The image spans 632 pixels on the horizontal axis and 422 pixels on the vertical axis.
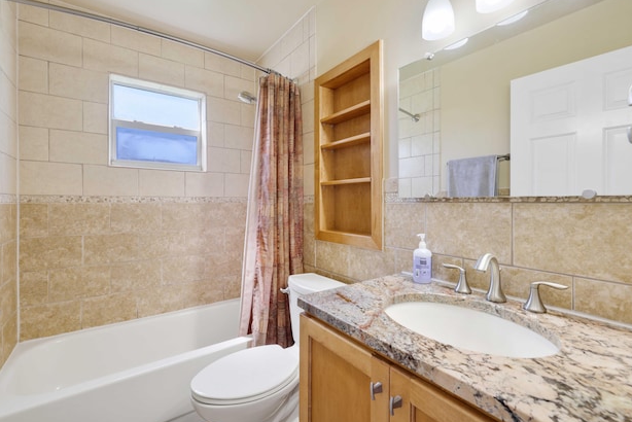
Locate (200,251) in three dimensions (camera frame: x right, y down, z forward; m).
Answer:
(-0.94, 0.33, 2.22)

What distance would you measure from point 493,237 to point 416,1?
3.51 feet

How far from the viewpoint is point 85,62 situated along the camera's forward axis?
1.78 meters

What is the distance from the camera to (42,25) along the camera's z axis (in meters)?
1.65

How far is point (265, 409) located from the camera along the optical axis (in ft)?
3.92

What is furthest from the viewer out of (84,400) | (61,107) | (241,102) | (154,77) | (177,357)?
(241,102)

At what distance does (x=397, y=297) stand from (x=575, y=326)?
0.47 metres

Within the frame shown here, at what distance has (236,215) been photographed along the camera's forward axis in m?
2.40

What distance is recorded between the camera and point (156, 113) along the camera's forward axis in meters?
2.12

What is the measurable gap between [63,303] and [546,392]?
238cm

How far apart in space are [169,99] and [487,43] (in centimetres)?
215

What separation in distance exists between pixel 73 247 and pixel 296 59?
1.99m

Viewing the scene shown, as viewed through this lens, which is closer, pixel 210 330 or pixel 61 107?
pixel 61 107

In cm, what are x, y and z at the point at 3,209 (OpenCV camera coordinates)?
(-159, -1, 138)

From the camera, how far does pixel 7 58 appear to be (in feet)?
4.70

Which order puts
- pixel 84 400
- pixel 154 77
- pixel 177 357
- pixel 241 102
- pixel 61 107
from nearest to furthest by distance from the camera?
pixel 84 400, pixel 177 357, pixel 61 107, pixel 154 77, pixel 241 102

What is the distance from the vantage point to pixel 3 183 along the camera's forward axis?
1.38 meters

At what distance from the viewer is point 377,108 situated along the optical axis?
1.40 meters

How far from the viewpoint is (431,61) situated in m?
1.17

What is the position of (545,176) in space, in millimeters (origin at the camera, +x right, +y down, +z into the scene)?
(714, -108, 871)

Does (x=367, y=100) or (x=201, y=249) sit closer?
(x=367, y=100)

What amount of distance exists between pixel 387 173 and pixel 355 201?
350 mm

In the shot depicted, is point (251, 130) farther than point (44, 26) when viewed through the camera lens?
Yes
